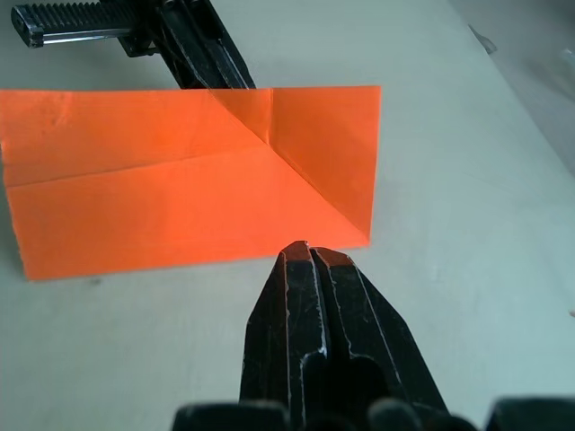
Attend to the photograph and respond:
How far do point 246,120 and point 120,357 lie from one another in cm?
10.6

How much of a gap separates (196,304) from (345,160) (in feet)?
0.290

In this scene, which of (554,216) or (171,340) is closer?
(171,340)

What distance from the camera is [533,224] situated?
0.204m

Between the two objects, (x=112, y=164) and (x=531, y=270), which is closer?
(x=112, y=164)

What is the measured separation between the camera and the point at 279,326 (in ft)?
0.208

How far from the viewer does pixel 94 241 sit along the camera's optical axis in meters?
0.132

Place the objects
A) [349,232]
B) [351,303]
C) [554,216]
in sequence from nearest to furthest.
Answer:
[351,303] < [349,232] < [554,216]

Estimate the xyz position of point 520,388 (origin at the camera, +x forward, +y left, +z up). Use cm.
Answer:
(15.4, -10.4, -7.8)

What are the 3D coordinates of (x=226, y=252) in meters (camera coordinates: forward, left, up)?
(0.154, 0.027, -0.017)

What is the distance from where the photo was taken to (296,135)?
0.156m

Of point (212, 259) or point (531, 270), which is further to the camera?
point (531, 270)

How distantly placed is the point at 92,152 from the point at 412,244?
15.3cm

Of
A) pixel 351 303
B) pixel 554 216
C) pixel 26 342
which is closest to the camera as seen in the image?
pixel 351 303

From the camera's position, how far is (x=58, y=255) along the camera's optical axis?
0.424 ft

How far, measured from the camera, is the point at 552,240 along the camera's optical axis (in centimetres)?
20.1

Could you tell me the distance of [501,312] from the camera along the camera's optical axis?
171 mm

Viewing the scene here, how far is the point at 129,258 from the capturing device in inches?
5.45

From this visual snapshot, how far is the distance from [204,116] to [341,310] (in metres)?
0.108

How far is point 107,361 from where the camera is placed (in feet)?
0.412

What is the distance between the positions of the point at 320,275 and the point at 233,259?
0.085m

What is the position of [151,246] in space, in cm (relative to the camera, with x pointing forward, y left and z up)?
(14.0, 5.5, -1.3)

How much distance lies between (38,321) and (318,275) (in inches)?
4.45
